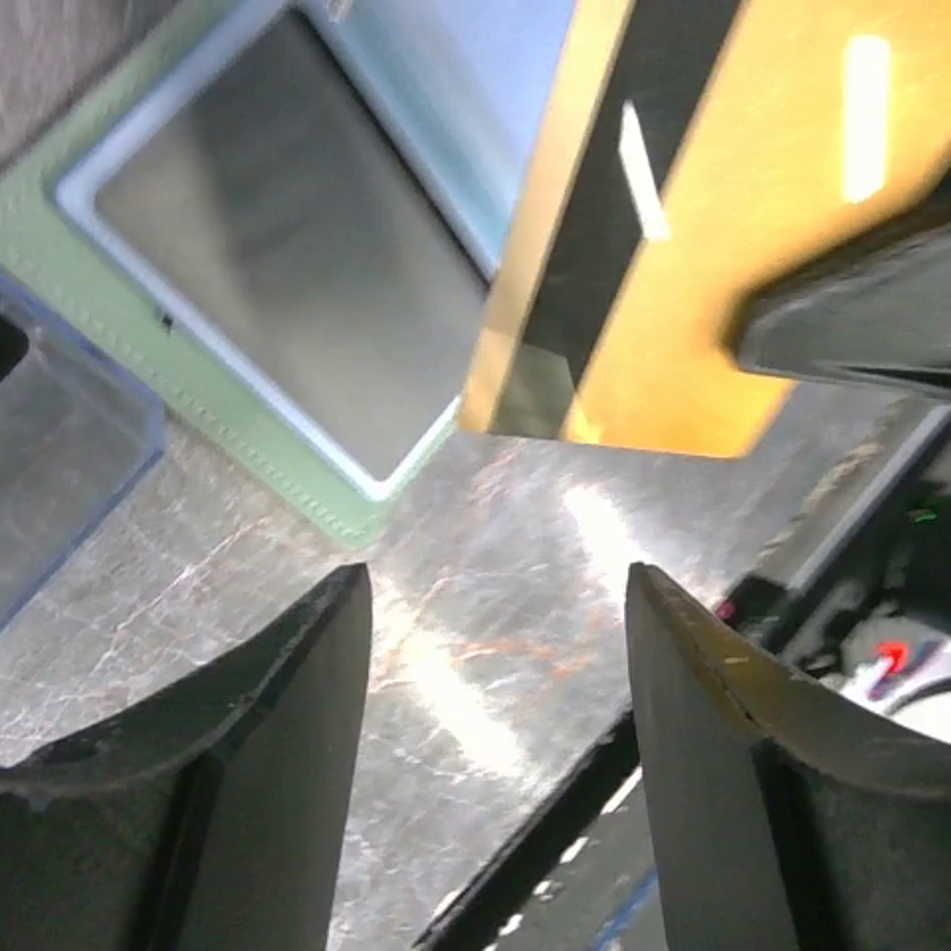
Prompt: How long is a straight line from the fingertips to the orange-gold credit card @ (759, 119)? Tell me briefly.
Response: The gap from the gripper tips to the orange-gold credit card @ (759, 119) is around 83 mm.

